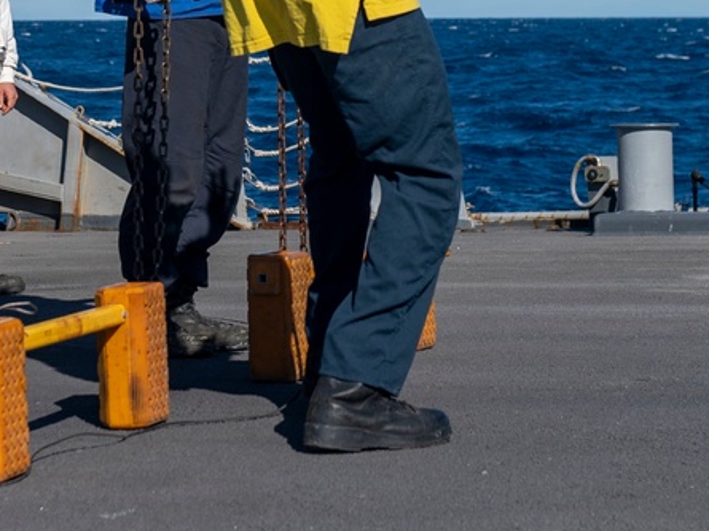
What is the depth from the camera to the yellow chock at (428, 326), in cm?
669.5
